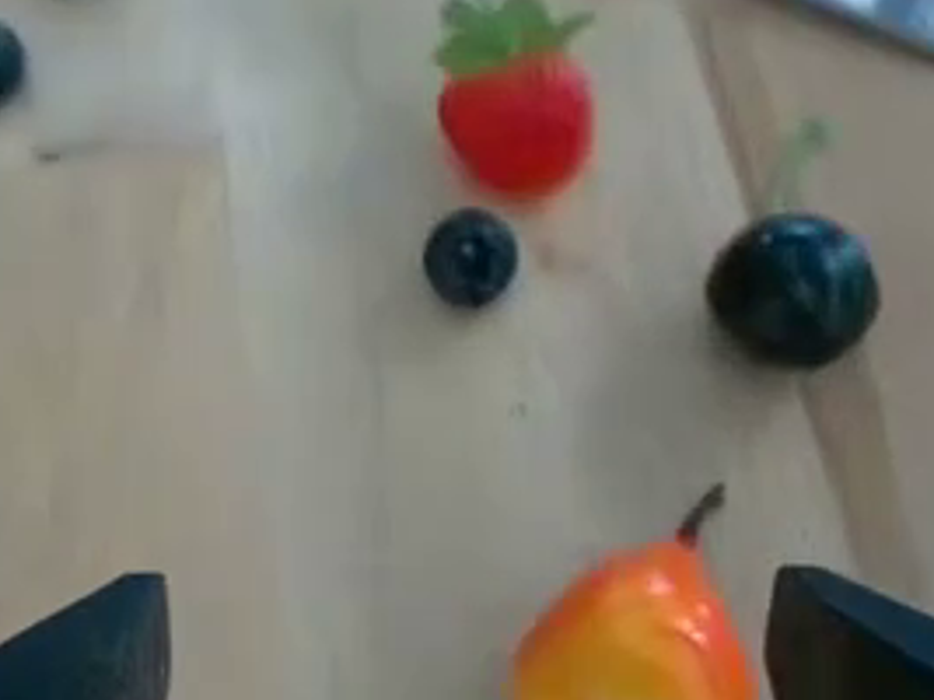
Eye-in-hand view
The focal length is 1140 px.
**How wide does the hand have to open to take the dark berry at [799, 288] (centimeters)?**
Best guess: 2.3 cm.

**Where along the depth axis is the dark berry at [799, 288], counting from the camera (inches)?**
It's roughly 6.6 in from the lens.

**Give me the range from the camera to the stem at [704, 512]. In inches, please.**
Roughly 6.9 in.

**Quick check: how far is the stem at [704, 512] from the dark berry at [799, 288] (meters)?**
The distance is about 0.036 m.

